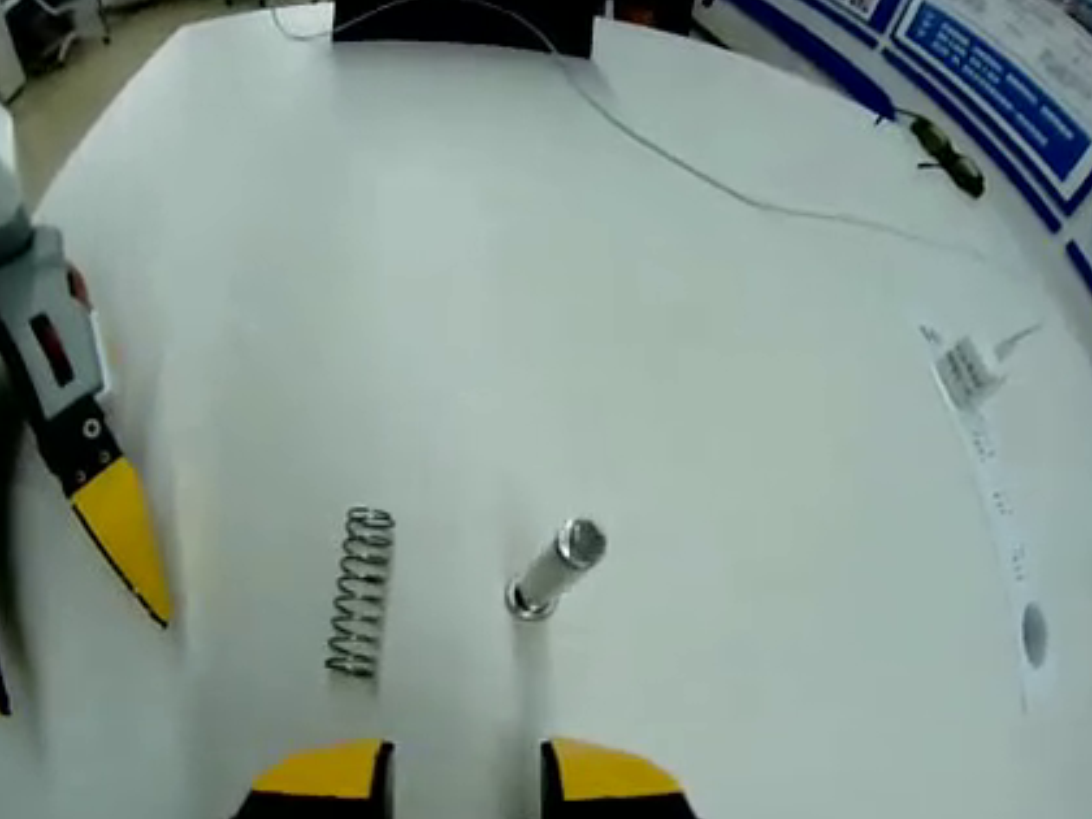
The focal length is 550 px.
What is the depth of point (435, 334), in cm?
21.4
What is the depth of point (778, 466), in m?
0.207
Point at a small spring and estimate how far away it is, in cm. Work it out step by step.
Location: (370, 531)
Opposite edges: (351, 674), (371, 511)
Span in the image = sqrt((371 - 351)**2 + (674 - 511)**2) = 164 px
True span ~ 5.1 cm
Distance from the camera = focal length * true span / span in the image = 550 * 5.1 / 164 = 17.1 cm
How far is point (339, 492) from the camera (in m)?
0.183
